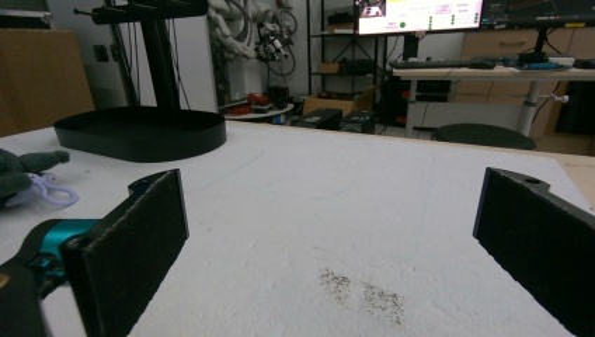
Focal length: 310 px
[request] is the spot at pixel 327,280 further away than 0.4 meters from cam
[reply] no
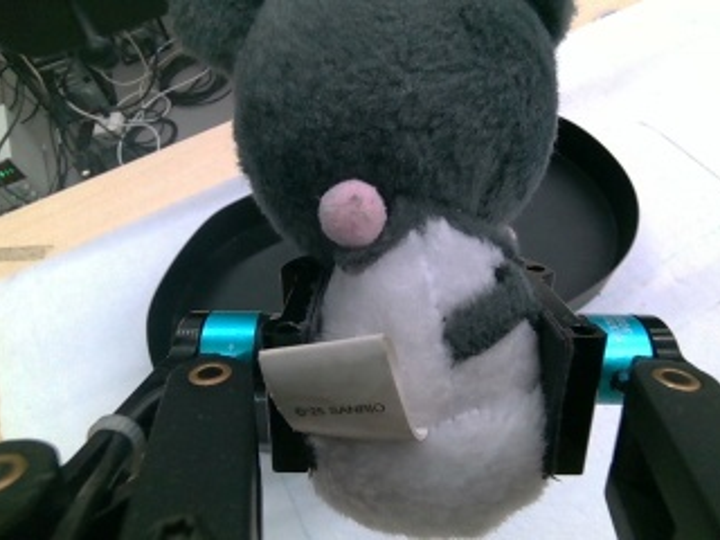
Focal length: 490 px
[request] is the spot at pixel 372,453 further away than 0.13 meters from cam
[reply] no
